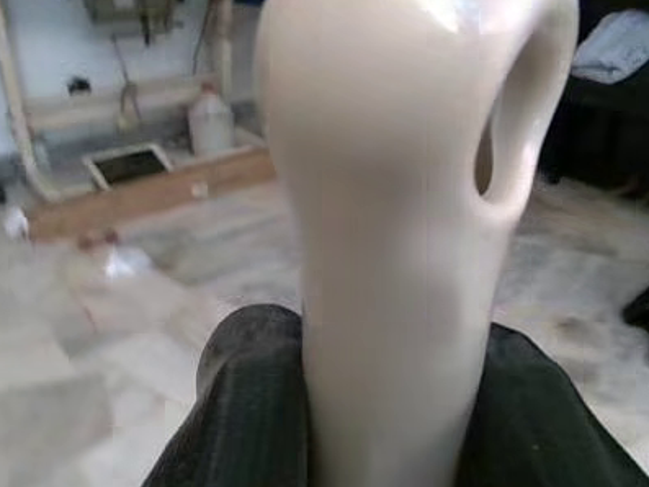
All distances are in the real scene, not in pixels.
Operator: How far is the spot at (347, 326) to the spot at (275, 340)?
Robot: 1.5 cm.
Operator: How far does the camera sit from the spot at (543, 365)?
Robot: 7.4 cm.
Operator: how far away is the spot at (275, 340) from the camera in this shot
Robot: 7.8 cm.
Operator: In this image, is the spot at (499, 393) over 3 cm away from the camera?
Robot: Yes.
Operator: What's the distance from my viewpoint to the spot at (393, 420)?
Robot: 6.9 cm.
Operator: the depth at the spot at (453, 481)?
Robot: 7.9 cm.
